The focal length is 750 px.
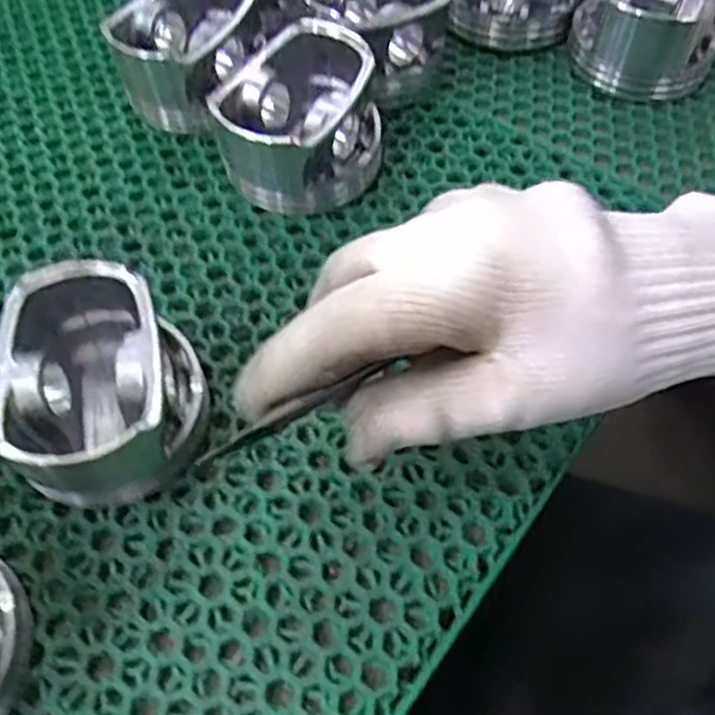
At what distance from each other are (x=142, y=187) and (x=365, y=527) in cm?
20.1

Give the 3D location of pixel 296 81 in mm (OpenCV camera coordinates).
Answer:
(-30, -137, 373)

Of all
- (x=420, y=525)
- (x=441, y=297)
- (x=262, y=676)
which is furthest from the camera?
(x=420, y=525)

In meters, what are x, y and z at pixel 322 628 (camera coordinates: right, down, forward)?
(-0.012, 0.092, 0.253)

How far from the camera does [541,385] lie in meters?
0.211

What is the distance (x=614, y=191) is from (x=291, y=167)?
0.155 m

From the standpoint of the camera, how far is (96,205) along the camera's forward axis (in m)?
0.359

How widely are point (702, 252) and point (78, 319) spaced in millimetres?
224

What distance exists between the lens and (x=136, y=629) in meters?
0.254

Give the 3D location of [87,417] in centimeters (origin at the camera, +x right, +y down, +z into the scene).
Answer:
(-10.4, 2.3, 28.8)

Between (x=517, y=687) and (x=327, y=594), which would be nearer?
(x=327, y=594)

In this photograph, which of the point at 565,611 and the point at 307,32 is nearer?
the point at 307,32

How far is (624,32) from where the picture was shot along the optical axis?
365 mm

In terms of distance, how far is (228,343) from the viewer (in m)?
0.315

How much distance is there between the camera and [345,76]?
0.364 meters

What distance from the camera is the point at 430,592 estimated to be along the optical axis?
0.258 metres

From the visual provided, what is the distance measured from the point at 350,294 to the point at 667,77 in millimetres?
269

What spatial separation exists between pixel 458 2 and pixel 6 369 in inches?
12.12

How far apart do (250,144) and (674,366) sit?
19.4cm

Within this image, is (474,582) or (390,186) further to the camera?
(390,186)

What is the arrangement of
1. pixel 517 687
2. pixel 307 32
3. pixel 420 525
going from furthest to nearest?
pixel 517 687 > pixel 307 32 > pixel 420 525

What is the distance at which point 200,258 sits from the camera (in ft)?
1.115

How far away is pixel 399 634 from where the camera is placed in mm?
250
